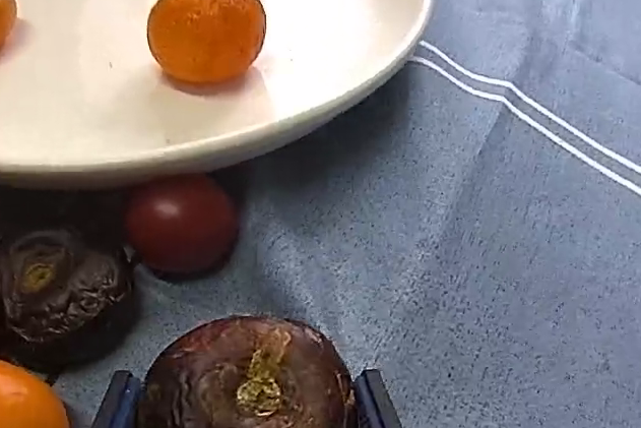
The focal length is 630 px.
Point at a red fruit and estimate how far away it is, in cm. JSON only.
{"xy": [182, 221], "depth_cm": 17.5}
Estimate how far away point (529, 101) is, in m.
0.241
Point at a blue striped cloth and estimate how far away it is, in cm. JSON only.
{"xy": [599, 198], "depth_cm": 20.7}
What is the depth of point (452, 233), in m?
0.194
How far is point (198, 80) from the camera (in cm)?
22.1
